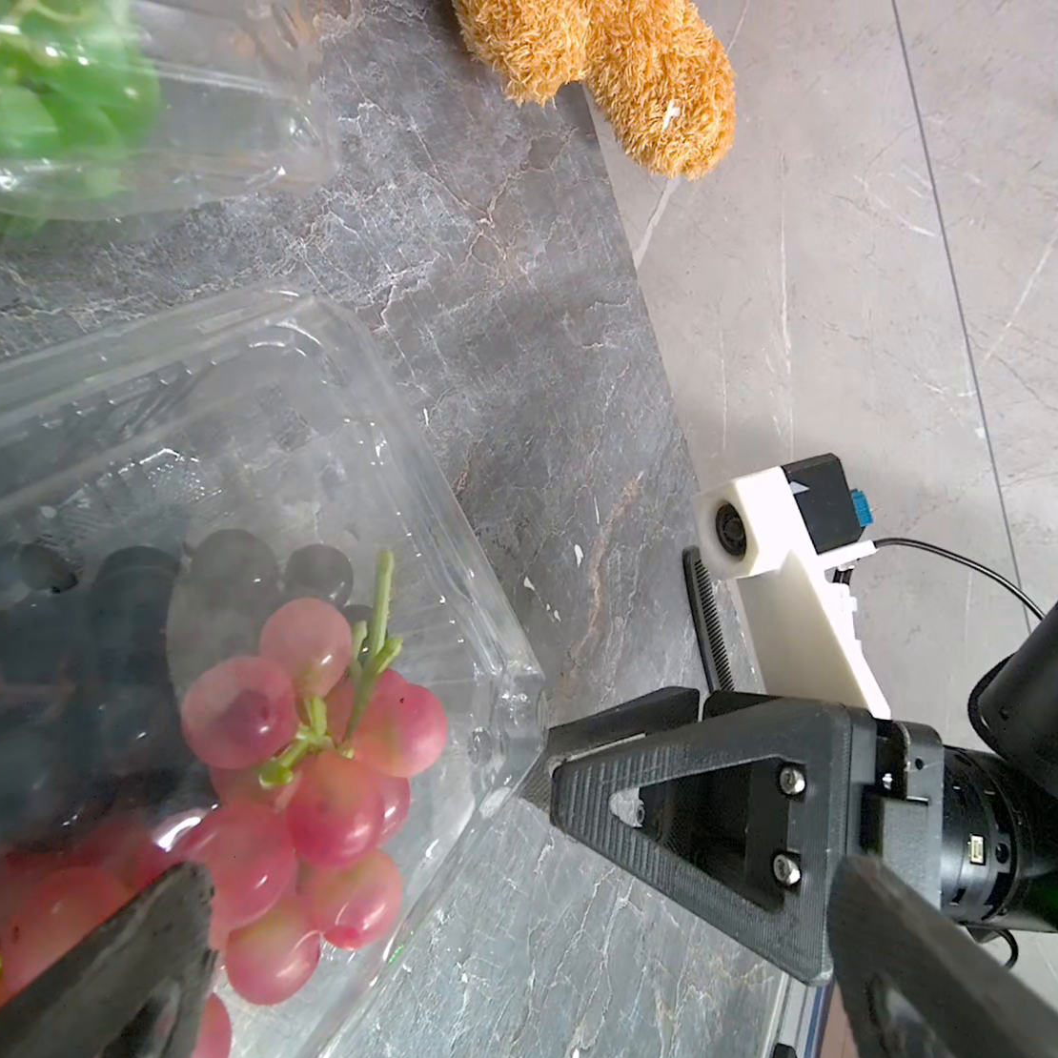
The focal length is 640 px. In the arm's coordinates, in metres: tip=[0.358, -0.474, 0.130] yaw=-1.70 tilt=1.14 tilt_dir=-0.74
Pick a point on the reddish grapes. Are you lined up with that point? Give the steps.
Reddish grapes: pixel (302, 794)
Spot straight below the gripper: (285, 883)
Gap right in the picture ≈ 0.002 m
Gap up in the picture ≈ 0.016 m
Picture right, in the arm's axes = (cos(yaw), sin(yaw)) = (cos(-1.70), sin(-1.70)) = (-0.129, -0.992)
Picture up, in the arm's axes = (-sin(yaw), cos(yaw)) = (0.992, -0.129)
Move = gap right × picture right + gap up × picture up = 0.002 × (-0.129, -0.992) + 0.016 × (0.992, -0.129) = (0.016, -0.004) m
Goal = tip + move = (0.358, -0.474) + (0.016, -0.004) = (0.374, -0.478) m
Length of the move = √(0.016² + (-0.004)²) = 0.016 m
Lined up (within 0.02 m)? 0.016 < 0.02, so yes
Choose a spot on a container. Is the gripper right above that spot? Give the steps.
Container: pixel (302, 416)
Spot straight below the gripper: (285, 883)
Gap right in the picture ≈ 0.012 m
Gap up in the picture ≈ 0.128 m
Picture right, in the arm's axes = (cos(yaw), sin(yaw)) = (cos(-1.70), sin(-1.70)) = (-0.129, -0.992)
Picture up, in the arm's axes = (-sin(yaw), cos(yaw)) = (0.992, -0.129)
Move = gap right × picture right + gap up × picture up = 0.012 × (-0.129, -0.992) + 0.128 × (0.992, -0.129) = (0.125, -0.028) m
Goal = tip + move = (0.358, -0.474) + (0.125, -0.028) = (0.483, -0.502) m
Length of the move = √(0.125² + (-0.028)²) = 0.128 m
Lined up (within 0.02 m)? 0.128 ≥ 0.02, so no
